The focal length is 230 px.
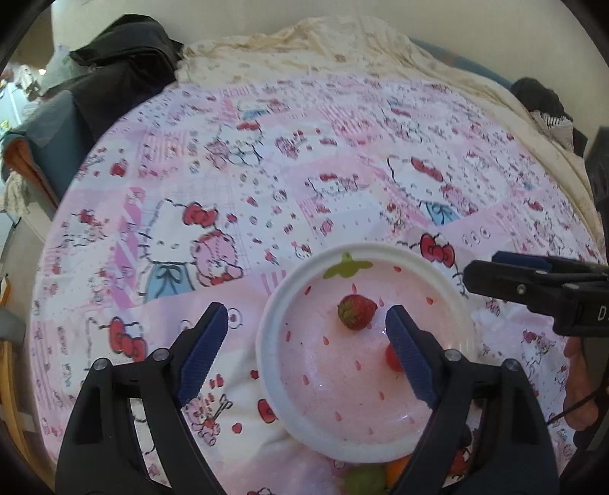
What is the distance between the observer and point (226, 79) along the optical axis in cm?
60.3

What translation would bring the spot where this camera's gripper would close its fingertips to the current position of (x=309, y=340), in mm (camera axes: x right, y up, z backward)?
(3, -47, -58)

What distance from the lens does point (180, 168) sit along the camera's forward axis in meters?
0.278

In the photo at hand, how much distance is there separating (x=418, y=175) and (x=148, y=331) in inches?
14.79

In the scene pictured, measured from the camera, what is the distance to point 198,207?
0.811 feet

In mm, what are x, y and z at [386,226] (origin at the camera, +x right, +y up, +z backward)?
(88, 19, -245)

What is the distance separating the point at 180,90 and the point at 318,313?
606 millimetres

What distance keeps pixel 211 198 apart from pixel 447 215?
29.5 centimetres

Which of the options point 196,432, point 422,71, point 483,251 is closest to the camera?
point 196,432

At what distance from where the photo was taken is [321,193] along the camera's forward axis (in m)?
0.278

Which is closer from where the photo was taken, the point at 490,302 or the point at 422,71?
the point at 490,302

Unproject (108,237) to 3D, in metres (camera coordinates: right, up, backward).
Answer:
(-0.217, 0.008, -0.189)

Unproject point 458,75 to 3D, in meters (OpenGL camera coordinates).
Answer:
(0.623, 0.691, -0.615)

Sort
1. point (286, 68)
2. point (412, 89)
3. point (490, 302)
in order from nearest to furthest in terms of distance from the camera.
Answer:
point (490, 302)
point (412, 89)
point (286, 68)

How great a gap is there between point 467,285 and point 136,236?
0.294m

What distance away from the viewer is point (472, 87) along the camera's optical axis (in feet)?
1.866

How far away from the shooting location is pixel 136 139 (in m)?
0.272

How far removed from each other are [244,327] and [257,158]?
0.233 m

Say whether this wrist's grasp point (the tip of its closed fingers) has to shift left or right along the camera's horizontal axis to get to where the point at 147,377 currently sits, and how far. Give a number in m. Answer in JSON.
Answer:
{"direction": "left", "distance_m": 0.053}

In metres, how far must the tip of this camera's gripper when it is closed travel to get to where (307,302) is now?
0.073

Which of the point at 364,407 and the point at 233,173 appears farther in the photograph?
the point at 233,173

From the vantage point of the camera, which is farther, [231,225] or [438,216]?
[438,216]

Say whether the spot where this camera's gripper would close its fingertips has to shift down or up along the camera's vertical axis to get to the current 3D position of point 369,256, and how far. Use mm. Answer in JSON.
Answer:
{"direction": "up", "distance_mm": 23}

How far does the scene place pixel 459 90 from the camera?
0.608m

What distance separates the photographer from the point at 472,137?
418mm

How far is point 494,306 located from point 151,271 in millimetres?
371

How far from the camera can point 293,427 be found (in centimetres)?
12.7
